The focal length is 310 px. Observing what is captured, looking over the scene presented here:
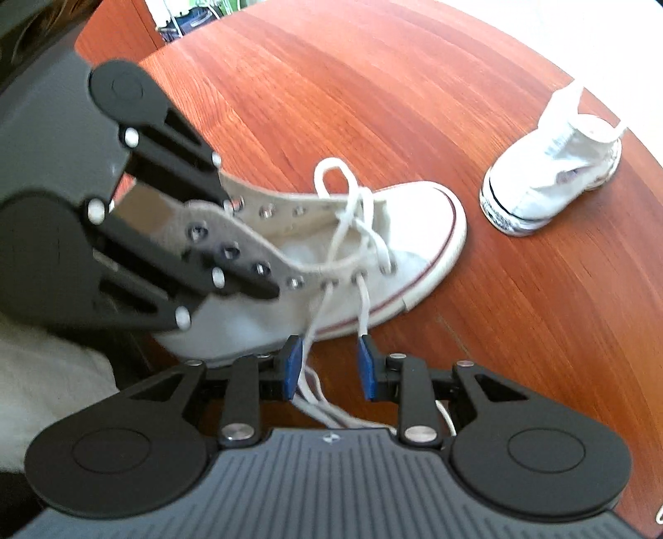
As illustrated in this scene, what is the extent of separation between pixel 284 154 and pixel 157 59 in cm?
46.0

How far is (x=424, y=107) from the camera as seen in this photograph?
0.309 meters

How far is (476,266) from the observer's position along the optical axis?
0.235 m

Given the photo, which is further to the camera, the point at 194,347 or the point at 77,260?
the point at 194,347

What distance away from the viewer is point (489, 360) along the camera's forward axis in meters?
0.206

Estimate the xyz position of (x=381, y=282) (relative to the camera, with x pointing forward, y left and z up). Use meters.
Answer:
(0.201, -0.035, -0.012)

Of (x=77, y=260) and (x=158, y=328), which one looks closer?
(x=77, y=260)

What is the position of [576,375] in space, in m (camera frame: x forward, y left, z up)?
(0.187, -0.210, -0.093)

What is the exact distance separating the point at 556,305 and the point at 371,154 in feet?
0.727

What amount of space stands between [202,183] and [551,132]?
0.211 m

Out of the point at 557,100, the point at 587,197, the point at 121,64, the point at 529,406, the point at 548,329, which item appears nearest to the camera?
the point at 529,406

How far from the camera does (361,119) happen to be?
1.012ft

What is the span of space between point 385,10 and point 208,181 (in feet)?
1.821

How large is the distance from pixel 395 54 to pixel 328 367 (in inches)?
16.01

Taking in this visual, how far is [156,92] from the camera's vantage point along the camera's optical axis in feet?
0.369

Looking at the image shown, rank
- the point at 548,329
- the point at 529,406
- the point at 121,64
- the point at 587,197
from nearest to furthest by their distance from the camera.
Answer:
the point at 529,406, the point at 121,64, the point at 548,329, the point at 587,197

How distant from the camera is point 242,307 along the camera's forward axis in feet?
0.604

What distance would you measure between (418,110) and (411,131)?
0.038 metres

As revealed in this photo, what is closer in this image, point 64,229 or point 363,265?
point 64,229

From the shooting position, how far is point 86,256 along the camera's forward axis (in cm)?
7.4

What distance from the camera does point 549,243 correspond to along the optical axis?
9.23 inches

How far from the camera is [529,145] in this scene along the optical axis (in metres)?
0.179

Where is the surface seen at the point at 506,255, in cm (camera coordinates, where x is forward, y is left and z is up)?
(23.5, -15.3, 0.8)
